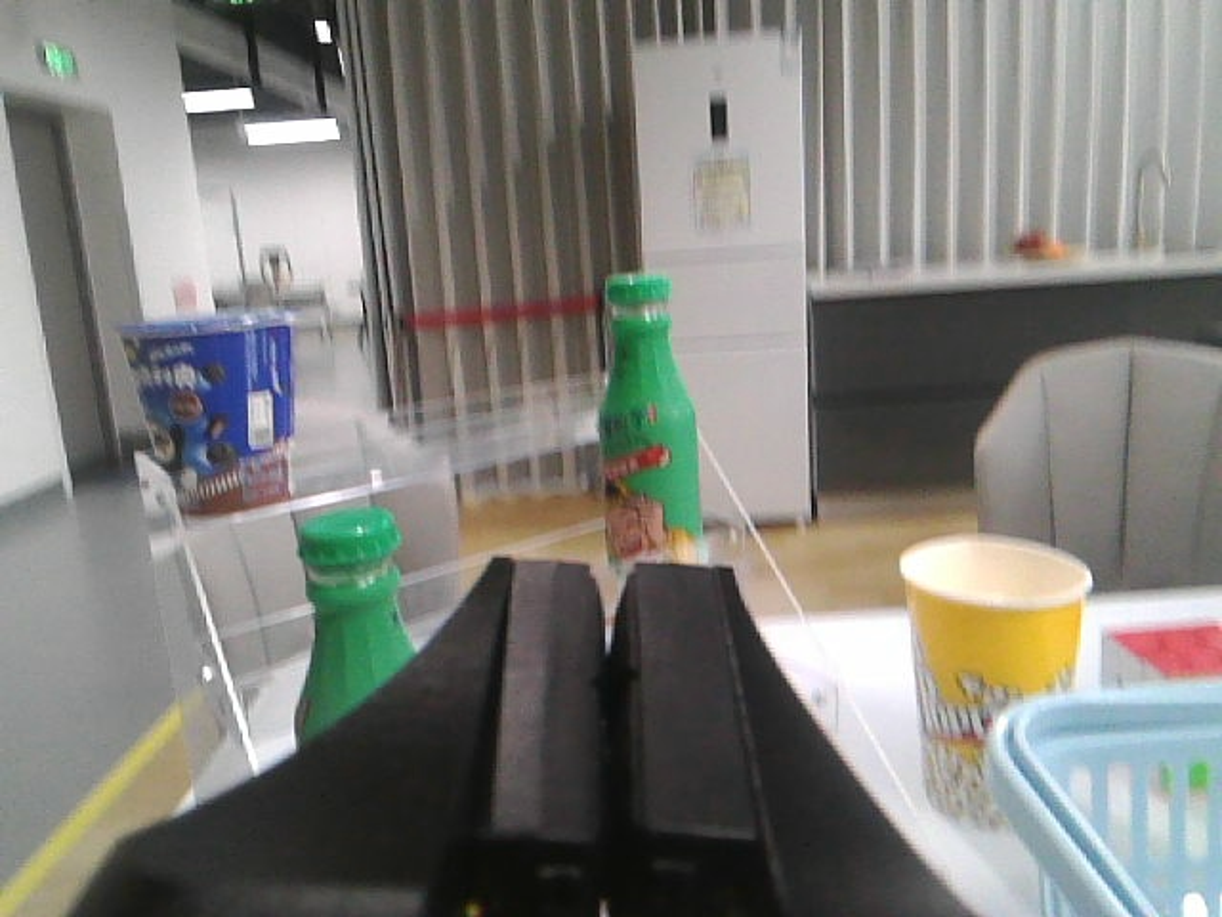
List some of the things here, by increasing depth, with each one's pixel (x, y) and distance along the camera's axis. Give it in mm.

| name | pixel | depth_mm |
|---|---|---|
| green bottle | [359, 637] | 409 |
| light blue plastic basket | [1116, 795] | 462 |
| blue snack canister | [214, 390] | 497 |
| green bottle | [648, 423] | 583 |
| yellow paper cup | [995, 619] | 593 |
| red box | [1180, 650] | 675 |
| gray chair | [1108, 453] | 1743 |

